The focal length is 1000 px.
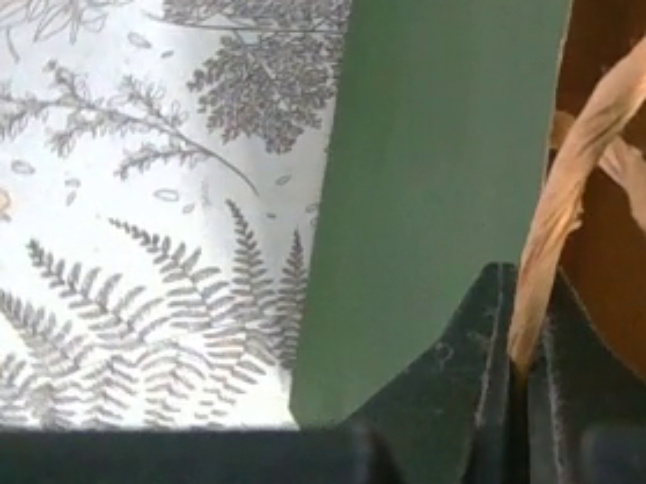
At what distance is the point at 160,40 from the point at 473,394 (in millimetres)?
324

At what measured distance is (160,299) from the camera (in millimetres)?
406

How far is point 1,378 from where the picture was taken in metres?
0.405

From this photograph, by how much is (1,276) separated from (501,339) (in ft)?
1.051

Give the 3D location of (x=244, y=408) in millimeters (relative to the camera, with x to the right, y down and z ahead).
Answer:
(-28, 64, 414)

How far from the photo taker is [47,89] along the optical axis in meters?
0.394

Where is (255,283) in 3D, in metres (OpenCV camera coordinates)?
(-0.024, 0.015, 0.408)

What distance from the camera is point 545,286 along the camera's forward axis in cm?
12.0

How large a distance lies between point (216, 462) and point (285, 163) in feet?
1.213

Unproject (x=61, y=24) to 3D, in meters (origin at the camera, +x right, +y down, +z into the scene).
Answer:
(-0.094, -0.082, 0.392)

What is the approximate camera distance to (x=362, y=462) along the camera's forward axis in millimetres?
37

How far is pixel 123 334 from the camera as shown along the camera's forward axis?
40.7cm

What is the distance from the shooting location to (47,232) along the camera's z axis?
400 mm

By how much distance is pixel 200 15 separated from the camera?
395 mm

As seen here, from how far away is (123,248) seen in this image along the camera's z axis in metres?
0.403

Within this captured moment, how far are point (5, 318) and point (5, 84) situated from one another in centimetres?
8.6
